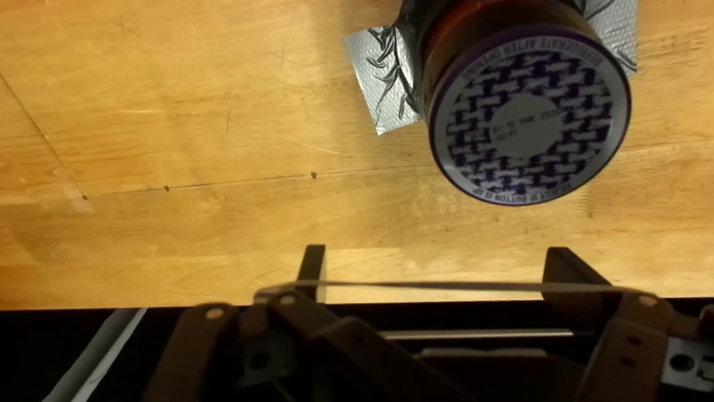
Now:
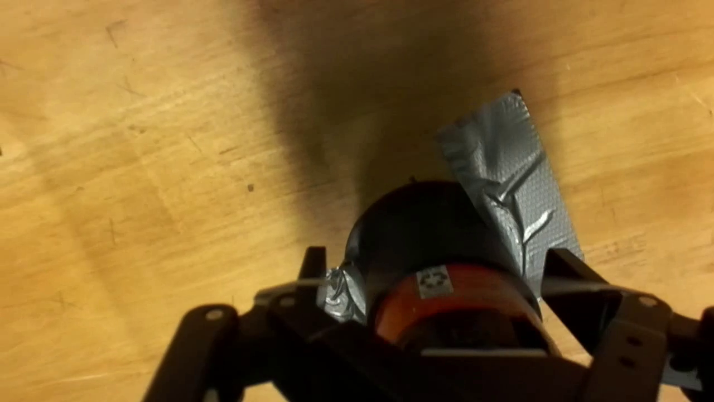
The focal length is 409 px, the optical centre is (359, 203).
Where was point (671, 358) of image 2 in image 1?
on the gripper
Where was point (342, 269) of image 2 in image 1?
[395, 26]
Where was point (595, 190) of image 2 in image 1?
out of view
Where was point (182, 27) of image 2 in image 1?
out of view
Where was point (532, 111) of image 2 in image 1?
out of view
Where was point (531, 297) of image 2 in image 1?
moved
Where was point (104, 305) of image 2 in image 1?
[161, 35]
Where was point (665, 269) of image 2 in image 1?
[713, 75]
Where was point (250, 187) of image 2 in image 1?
out of view
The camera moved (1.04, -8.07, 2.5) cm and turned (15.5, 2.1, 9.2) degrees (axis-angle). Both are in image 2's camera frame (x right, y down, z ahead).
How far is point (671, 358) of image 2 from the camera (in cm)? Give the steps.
Match in image 1: it moves with the camera, so can't triangulate
Estimated depth ≈ 11.2 cm
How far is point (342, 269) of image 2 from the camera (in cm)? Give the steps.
Match in image 1: (395, 26)
Lens distortion: small
With the camera's turn undone = (395, 26) rotated by (-15.5, -2.1, -9.2) degrees = (360, 144)
Shift in y = 144 − 269 = -125 px
Pixels from centre = 144 − 203 = -59 px
Depth = (focal length × move down − pixels from centre × move ahead) / shift = (409 × (-8.07) − (-59) × 2.5) / (-125) = (-3300.63 − (-147.5)) / (-125) = -3153.13 / (-125) = 25.2 cm
